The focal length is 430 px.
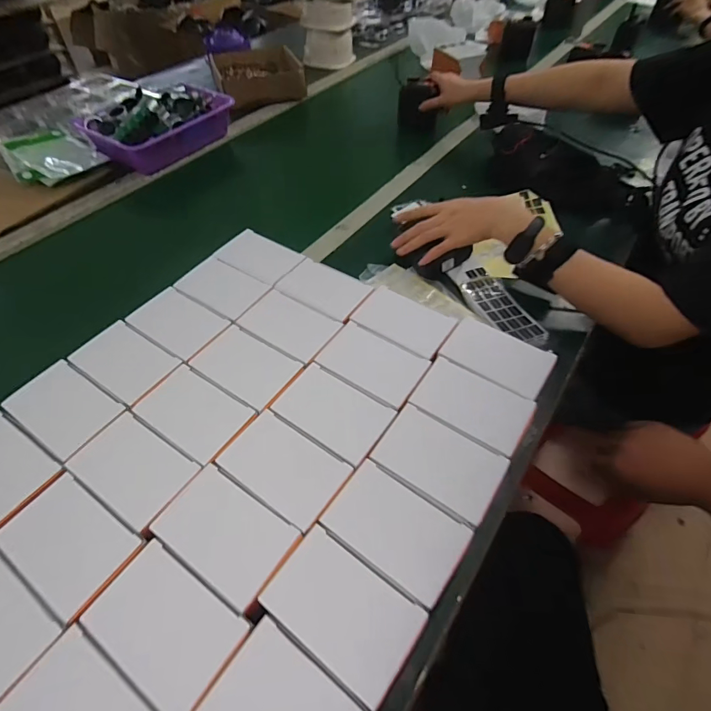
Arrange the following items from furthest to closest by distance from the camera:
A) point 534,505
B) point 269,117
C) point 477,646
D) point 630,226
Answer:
point 534,505, point 269,117, point 630,226, point 477,646

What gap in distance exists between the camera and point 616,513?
41.67 inches

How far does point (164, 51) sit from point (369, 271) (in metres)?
1.888

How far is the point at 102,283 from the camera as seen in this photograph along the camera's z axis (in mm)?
865

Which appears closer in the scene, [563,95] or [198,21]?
[563,95]

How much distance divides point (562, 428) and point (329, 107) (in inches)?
43.26

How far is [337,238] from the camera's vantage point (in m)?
0.730

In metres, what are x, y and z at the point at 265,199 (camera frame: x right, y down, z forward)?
(-0.270, -0.469, 1.274)

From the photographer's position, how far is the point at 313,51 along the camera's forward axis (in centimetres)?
124.7

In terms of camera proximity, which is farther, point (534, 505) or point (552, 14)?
point (552, 14)

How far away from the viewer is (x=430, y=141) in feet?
3.344

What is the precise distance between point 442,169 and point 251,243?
1.613 ft

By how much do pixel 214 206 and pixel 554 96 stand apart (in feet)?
2.455

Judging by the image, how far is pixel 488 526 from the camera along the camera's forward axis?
0.429 meters

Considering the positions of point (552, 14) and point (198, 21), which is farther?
point (198, 21)

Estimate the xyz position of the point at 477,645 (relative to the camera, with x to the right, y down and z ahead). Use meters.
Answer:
(0.142, 0.339, 0.498)

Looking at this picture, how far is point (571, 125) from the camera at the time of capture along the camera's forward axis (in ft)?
3.294

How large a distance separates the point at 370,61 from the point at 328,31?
0.139 metres

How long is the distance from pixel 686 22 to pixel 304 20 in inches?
46.34

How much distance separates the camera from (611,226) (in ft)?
2.436

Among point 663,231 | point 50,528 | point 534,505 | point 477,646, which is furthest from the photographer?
point 534,505

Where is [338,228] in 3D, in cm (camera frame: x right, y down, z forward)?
(-3.0, -22.1, 74.2)

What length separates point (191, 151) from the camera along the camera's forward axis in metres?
0.907
